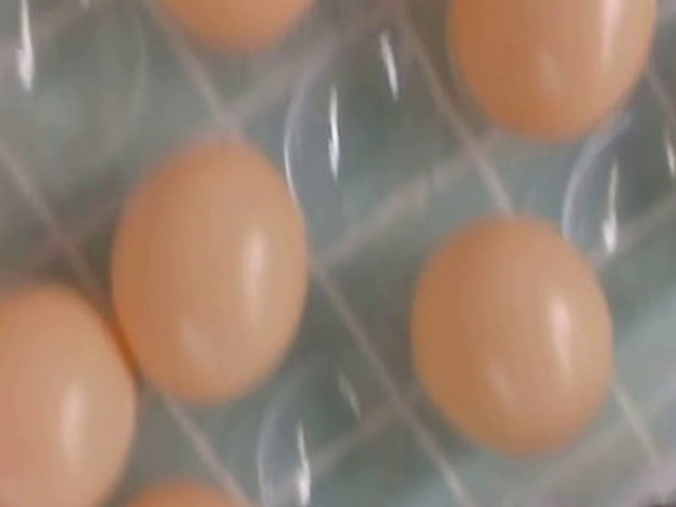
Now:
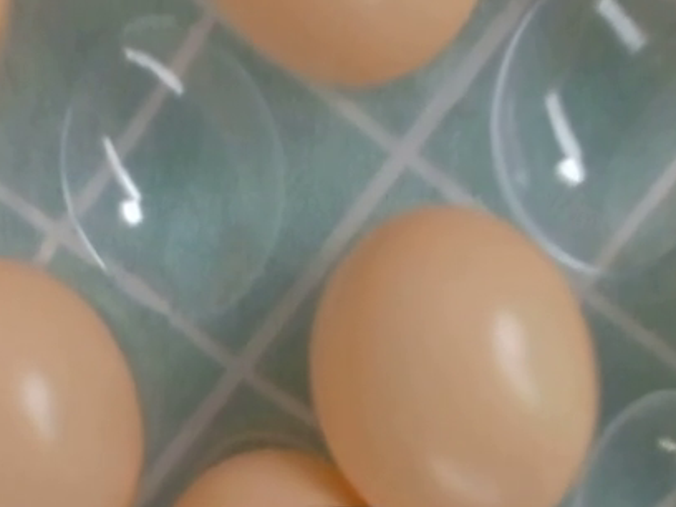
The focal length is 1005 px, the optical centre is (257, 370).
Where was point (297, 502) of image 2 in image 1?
[78, 325]
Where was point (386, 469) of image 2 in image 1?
[149, 313]
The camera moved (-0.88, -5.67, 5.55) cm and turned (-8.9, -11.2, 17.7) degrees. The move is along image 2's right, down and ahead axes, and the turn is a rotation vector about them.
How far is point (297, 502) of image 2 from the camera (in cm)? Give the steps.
Same point in image 1: (78, 325)
Lens distortion: small
Without the rotation = (78, 325) rotated by (8.9, 11.2, -17.7) degrees = (243, 197)
Shift in y = 197 - 502 = -305 px
Pixels from centre = 197 - 370 = -173 px
Depth = (focal length * move down - pixels from centre * move ahead) / shift = (1005 * (-5.67) - (-173) * 5.55) / (-305) = (-5698.35 - (-960.15)) / (-305) = -4738.2 / (-305) = 15.5 cm
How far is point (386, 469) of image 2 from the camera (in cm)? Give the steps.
Same point in image 1: (149, 313)
Lens distortion: small
Without the rotation = (149, 313) rotated by (8.9, 11.2, -17.7) degrees = (306, 162)
Shift in y = 162 - 469 = -307 px
Pixels from centre = 162 - 370 = -208 px
Depth = (focal length * move down - pixels from centre * move ahead) / shift = (1005 * (-5.67) - (-208) * 5.55) / (-307) = (-5698.35 - (-1154.4)) / (-307) = -4543.95 / (-307) = 14.8 cm
